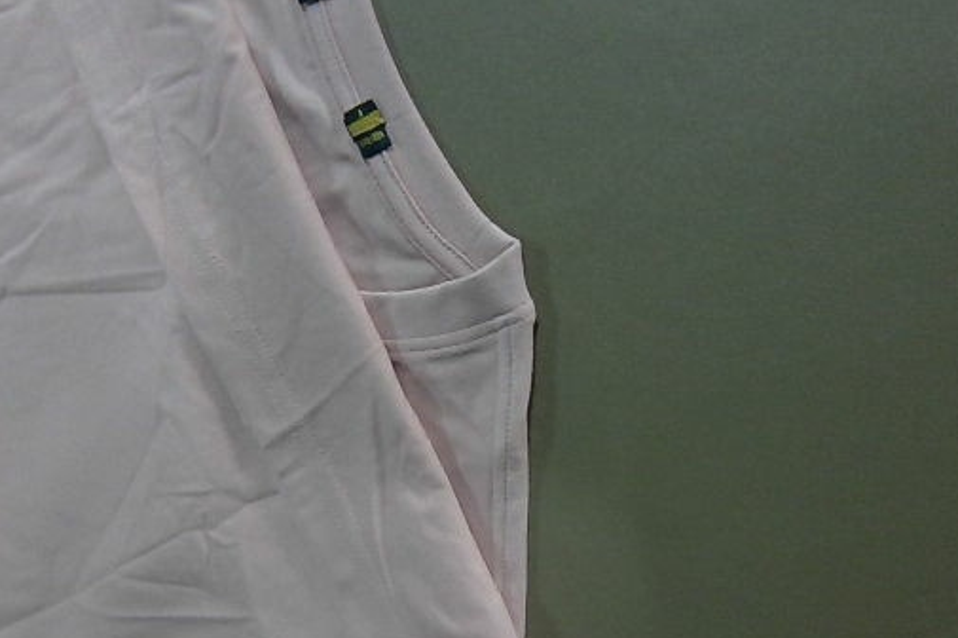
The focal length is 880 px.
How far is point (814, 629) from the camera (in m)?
0.266
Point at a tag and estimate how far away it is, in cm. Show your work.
Location: (363, 120)
Edges: (356, 105), (379, 151)
Size in pixels = √((379 − 356)² + (151 − 105)²) = 51 px
True size ≈ 1.7 cm
Distance from the camera = focal length × true size ÷ size in pixels = 880 × 1.7 ÷ 51 = 29.3 cm
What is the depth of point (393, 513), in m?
0.296
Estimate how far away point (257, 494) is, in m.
0.308
